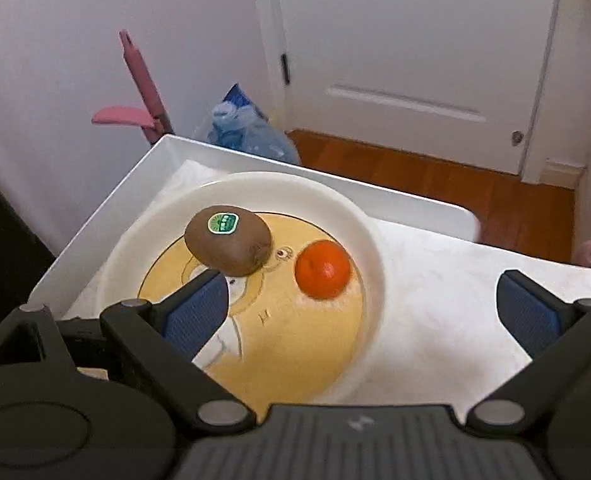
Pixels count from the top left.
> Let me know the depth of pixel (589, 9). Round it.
82 centimeters.
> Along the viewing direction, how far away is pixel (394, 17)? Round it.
109 centimeters.
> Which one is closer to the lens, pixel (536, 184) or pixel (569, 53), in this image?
Pixel (569, 53).
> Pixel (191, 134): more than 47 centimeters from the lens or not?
Yes.
